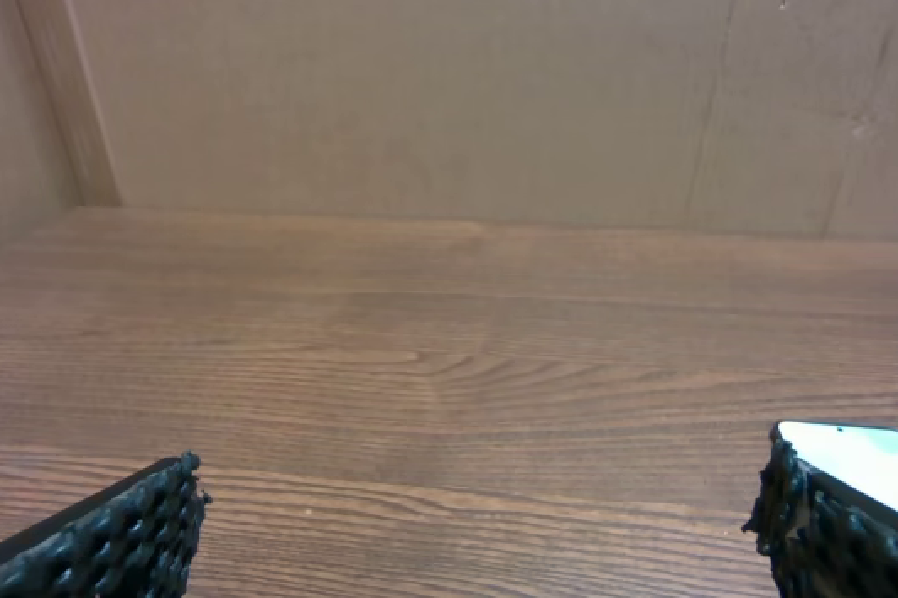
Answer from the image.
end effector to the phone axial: 16.5 cm
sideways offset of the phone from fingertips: right by 23.1 cm
